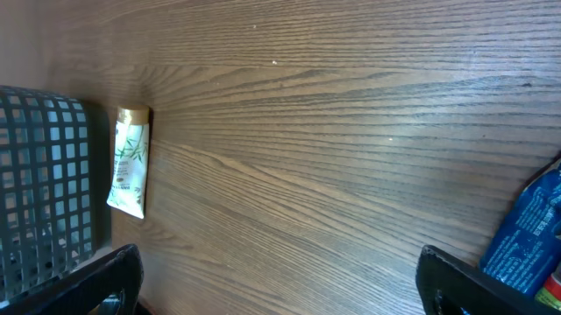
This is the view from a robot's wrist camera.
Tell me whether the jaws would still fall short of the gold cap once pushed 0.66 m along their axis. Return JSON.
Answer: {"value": false}
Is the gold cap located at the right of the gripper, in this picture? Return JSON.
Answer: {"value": false}
